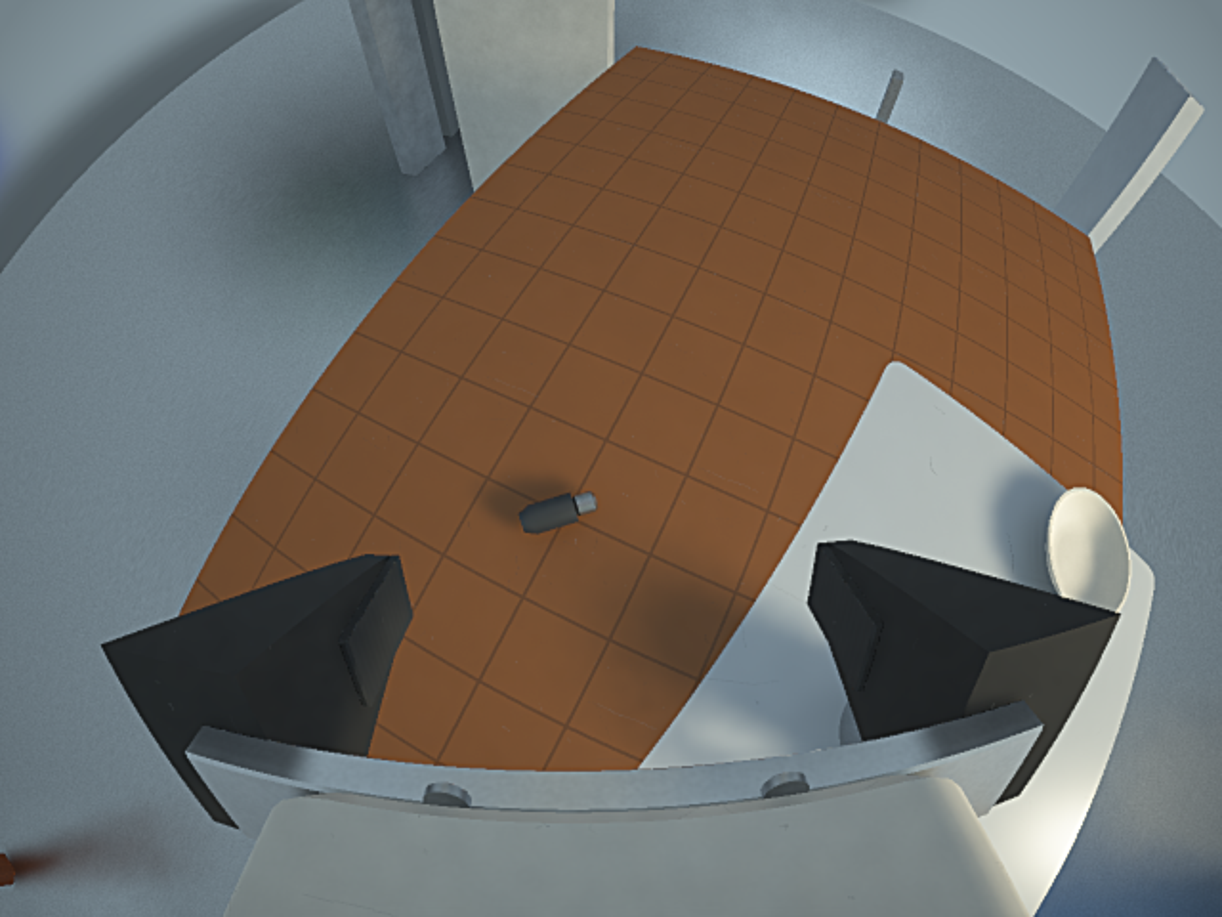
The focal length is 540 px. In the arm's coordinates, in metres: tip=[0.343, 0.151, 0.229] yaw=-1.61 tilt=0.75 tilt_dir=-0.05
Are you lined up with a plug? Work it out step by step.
Plug: at (556, 512)
Going straight down, the gripper lands at: (608, 648)
Gap right in the picture ≈ -0.028 m
Gap up in the picture ≈ 0.079 m
Picture right, in the arm's axes = (cos(yaw), sin(yaw)) = (cos(-1.61), sin(-1.61)) = (-0.039, -0.999)
Picture up, in the arm's axes = (-sin(yaw), cos(yaw)) = (0.999, -0.039)
Move = gap right · picture right + gap up · picture up = -0.028 · (-0.039, -0.999) + 0.079 · (0.999, -0.039) = (0.080, 0.025) m
New position = tip + move = (0.343, 0.151) + (0.080, 0.025) = (0.423, 0.176) m
Length of the move = √(0.080² + 0.025²) = 0.084 m
Lined up (within 0.02 m)? 0.084 ≥ 0.02, so no
